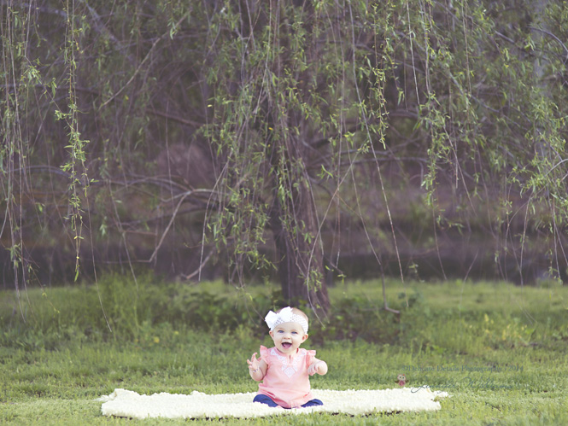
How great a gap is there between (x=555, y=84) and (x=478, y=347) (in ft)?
8.29

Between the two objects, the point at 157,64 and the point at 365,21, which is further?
the point at 157,64

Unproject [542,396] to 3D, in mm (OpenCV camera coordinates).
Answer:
(1498, 1063, 7861)

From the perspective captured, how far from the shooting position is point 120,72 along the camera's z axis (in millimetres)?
10940

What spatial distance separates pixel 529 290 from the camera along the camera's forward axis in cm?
1721

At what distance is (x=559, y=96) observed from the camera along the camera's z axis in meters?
10.0

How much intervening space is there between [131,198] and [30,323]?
1.80 meters

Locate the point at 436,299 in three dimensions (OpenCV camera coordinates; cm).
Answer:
(197, 111, 1750)

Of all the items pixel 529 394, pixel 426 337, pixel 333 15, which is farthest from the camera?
pixel 426 337

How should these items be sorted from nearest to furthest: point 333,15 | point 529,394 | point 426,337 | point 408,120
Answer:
point 529,394 < point 333,15 < point 426,337 < point 408,120

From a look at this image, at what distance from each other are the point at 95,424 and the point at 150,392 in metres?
1.97

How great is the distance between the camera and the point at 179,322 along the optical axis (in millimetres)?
12822

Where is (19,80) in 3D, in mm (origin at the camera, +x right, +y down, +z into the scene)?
(-1738, -869, 8925)

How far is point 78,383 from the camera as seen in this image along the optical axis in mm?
9494

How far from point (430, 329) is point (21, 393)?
466 cm

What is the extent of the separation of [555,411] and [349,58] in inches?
175

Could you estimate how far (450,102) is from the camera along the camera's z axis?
29.4ft

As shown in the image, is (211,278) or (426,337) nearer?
(426,337)

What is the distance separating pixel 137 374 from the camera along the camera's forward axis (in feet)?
32.1

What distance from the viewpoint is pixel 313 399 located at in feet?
24.0

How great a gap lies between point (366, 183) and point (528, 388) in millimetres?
5724

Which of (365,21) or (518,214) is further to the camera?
(518,214)

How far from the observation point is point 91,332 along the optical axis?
40.2 feet
